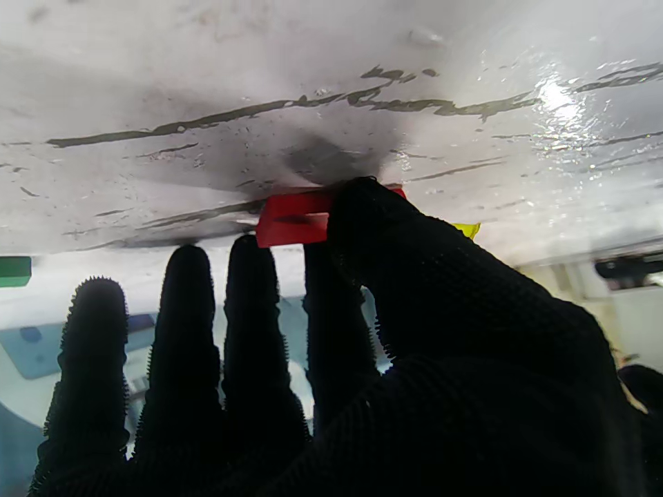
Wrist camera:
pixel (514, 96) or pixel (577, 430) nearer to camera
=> pixel (577, 430)
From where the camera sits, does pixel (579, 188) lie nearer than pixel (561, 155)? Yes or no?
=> no
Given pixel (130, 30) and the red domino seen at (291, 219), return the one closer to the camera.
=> pixel (130, 30)
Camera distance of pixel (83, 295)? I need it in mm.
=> 114 mm
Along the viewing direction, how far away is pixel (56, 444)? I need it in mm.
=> 90 mm
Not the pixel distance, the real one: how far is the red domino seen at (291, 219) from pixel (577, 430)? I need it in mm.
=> 72 mm
